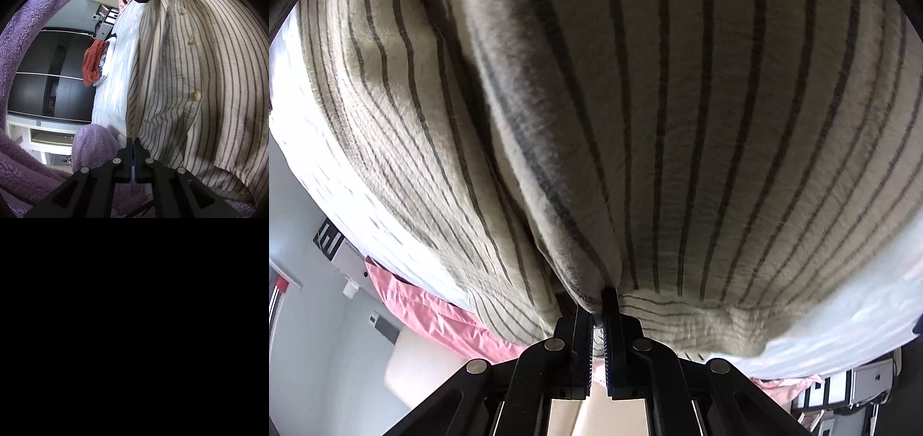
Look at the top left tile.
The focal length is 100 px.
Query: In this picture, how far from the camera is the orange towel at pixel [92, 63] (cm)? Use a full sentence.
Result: The orange towel at pixel [92, 63] is at a depth of 52.4cm.
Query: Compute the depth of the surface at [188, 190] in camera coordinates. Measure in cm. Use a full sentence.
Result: The distance from the camera to the surface at [188, 190] is 4.5cm.
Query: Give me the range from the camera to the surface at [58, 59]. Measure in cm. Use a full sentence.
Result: Seen from the camera, the surface at [58, 59] lies at a depth of 123.3cm.
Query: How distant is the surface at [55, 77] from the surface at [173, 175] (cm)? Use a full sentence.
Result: The direct distance between the surface at [173, 175] and the surface at [55, 77] works out to 192.8cm.
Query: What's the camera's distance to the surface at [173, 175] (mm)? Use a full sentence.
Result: In this image, the depth of the surface at [173, 175] is roughly 64mm.
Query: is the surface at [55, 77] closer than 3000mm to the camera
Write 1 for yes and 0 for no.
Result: 1
